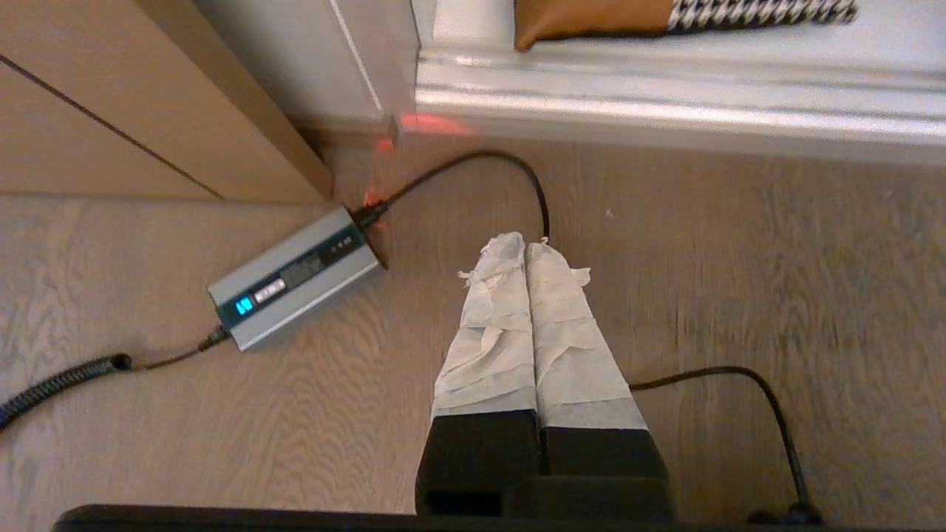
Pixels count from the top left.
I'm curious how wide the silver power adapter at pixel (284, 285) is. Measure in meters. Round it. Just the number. 0.10
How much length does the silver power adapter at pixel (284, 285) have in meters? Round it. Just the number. 0.22
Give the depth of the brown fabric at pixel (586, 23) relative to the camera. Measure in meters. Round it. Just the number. 0.58
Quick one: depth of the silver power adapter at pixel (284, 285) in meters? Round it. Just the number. 0.63
